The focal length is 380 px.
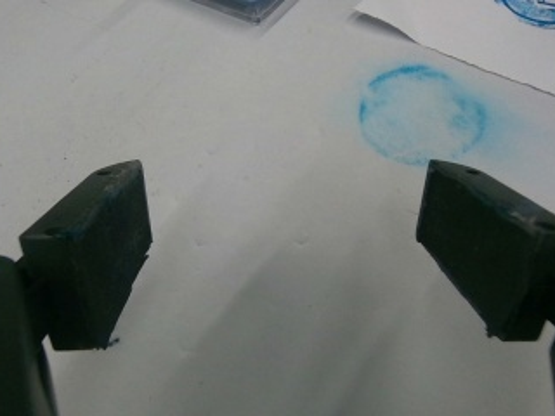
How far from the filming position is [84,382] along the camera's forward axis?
0.117 meters

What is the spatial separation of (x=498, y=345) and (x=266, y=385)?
0.066 m

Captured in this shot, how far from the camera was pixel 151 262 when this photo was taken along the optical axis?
13.4 centimetres

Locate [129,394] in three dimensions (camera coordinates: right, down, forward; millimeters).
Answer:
(-46, 57, 114)

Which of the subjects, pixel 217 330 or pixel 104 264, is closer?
pixel 104 264

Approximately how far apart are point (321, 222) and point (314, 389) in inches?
2.07

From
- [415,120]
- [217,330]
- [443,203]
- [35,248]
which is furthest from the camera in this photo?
[415,120]

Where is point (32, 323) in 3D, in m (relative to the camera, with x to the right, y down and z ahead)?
(-0.040, 0.019, 0.060)

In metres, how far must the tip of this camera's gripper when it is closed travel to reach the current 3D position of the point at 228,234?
0.036

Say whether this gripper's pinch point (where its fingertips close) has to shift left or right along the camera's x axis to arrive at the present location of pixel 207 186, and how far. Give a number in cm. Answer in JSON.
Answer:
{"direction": "left", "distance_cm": 2.9}

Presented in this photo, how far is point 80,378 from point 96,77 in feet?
0.473

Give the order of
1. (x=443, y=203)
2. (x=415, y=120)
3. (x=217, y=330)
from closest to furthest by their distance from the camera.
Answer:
(x=443, y=203)
(x=217, y=330)
(x=415, y=120)

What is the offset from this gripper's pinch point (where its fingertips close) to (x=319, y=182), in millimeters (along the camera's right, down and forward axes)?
(14, -5, 31)

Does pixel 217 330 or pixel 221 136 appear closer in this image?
pixel 217 330

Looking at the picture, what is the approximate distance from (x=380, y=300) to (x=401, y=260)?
15 millimetres

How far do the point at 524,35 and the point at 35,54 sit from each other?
244 mm

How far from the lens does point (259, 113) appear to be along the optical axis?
159 mm

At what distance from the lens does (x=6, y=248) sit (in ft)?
0.480

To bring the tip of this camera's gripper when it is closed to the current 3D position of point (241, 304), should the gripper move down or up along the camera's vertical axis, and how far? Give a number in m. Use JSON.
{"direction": "down", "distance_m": 0.036}

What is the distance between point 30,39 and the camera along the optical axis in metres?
0.216

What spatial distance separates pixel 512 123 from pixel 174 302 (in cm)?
13.5

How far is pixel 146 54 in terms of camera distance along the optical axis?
0.191 metres

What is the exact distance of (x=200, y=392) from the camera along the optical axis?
0.111 meters

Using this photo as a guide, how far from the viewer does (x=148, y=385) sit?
114mm

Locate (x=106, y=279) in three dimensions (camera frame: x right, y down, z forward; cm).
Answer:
(-3.6, 1.5, 7.8)

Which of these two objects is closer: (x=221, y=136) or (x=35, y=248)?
(x=35, y=248)

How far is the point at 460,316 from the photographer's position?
11.0 cm
